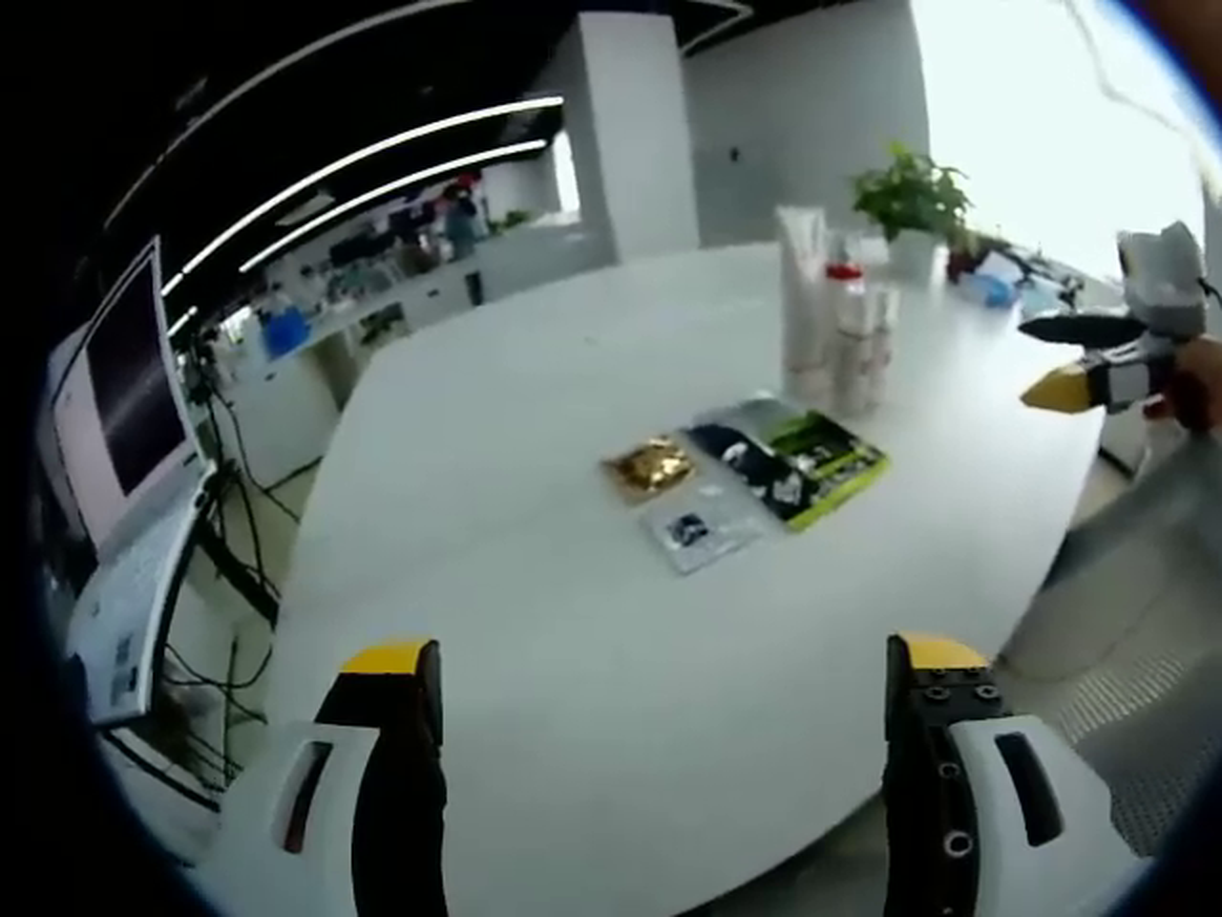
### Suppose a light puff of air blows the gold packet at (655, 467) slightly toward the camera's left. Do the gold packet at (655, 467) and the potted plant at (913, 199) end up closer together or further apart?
further apart

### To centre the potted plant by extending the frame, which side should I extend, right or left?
right

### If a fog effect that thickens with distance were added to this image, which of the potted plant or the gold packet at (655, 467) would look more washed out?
the potted plant

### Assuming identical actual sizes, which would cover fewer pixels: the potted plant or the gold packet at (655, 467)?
the potted plant

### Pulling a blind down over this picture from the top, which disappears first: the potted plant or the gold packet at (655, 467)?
the potted plant

